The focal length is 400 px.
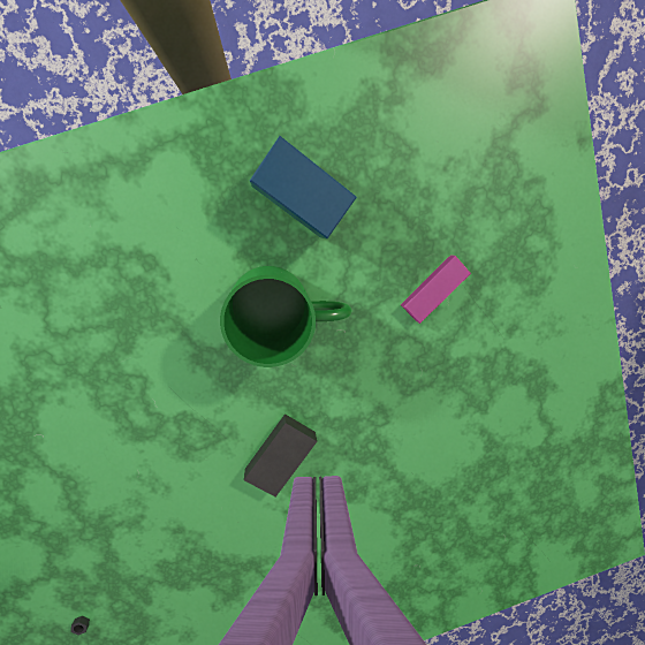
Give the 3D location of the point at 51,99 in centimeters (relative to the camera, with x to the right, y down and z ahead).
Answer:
(-60.2, -49.4, 88.2)

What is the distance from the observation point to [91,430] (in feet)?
1.338

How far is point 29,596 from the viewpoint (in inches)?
17.42

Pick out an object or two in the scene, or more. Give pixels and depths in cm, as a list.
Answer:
- mug [273, 317]: 40.1 cm
- block [302, 189]: 32.8 cm
- nut [80, 625]: 45.8 cm

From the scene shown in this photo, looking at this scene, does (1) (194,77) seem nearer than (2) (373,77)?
No

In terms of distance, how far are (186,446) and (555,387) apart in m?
0.424

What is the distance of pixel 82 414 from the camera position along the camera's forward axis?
0.403 meters

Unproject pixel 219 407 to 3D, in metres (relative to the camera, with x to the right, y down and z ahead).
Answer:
(-0.109, 0.089, 0.419)

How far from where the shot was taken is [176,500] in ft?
1.437

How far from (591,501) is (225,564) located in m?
0.465

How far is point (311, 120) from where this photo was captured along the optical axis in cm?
36.7

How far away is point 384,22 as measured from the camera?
929 mm

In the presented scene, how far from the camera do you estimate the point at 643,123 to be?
106.1cm

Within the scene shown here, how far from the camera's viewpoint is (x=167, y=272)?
382 millimetres

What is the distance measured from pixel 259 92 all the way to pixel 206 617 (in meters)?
0.580

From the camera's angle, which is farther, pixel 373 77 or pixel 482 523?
pixel 482 523
